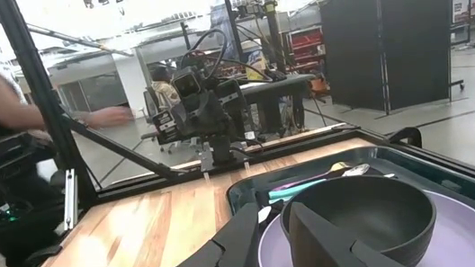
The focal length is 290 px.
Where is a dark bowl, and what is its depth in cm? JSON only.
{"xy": [374, 206], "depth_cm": 34.8}
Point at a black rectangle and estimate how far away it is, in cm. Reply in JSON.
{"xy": [415, 18], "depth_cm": 354.8}
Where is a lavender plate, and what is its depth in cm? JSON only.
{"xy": [470, 251], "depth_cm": 30.1}
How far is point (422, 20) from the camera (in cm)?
355.4
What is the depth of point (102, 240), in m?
0.557
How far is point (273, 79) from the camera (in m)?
1.328
